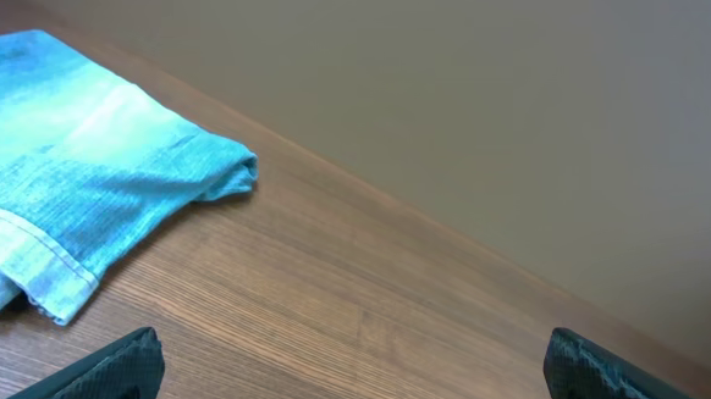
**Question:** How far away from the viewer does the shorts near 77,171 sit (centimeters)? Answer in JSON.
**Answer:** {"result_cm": 27.8}

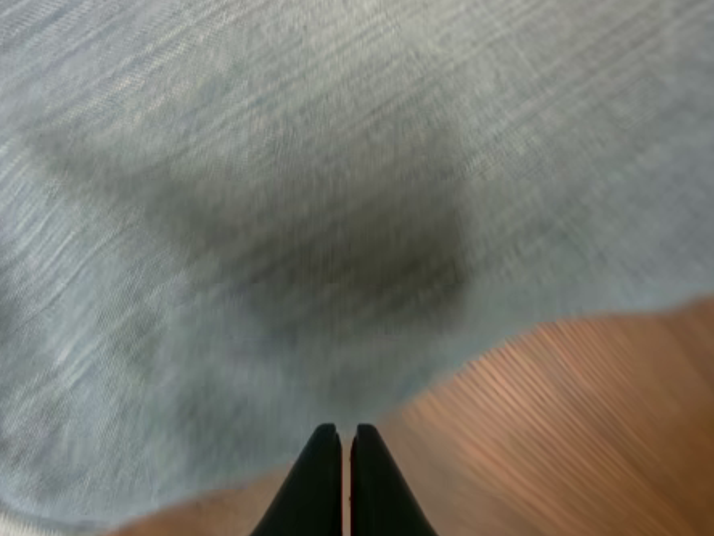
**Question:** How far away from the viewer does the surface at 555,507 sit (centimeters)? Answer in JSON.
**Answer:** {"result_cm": 24.3}

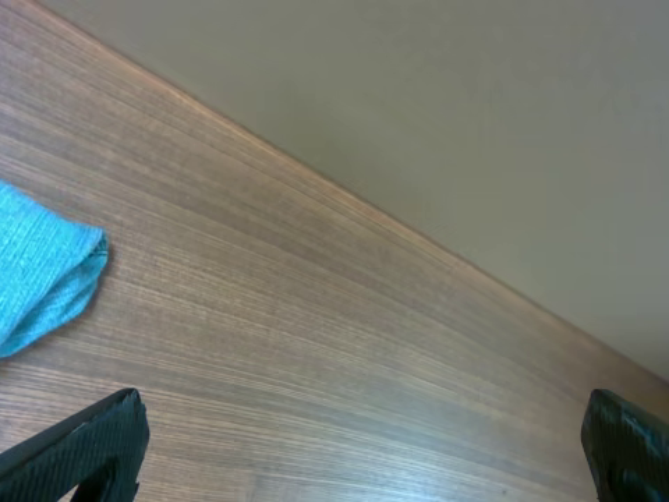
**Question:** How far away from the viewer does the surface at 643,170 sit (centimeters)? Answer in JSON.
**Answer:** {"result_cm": 36.2}

